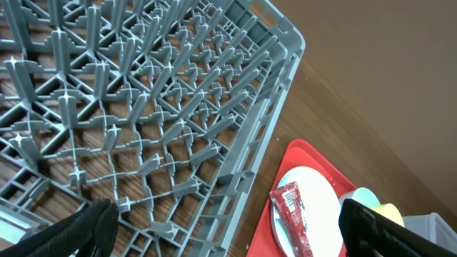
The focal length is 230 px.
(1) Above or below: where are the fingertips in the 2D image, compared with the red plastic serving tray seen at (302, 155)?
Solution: The fingertips appear below the red plastic serving tray seen at (302, 155) in the 2D image.
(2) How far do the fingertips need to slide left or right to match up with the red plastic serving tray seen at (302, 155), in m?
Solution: The side offset from the fingertips to the red plastic serving tray seen at (302, 155) works out to 0.157m right.
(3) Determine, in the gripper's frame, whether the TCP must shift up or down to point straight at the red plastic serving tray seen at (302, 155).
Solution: In the end effector's frame, the vertical direction toward the red plastic serving tray seen at (302, 155) is down.
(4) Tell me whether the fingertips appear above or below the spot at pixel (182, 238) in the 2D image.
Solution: In the 2D image, the fingertips are above the spot at pixel (182, 238).
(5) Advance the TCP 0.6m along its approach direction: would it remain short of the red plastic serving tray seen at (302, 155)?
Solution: Nope.
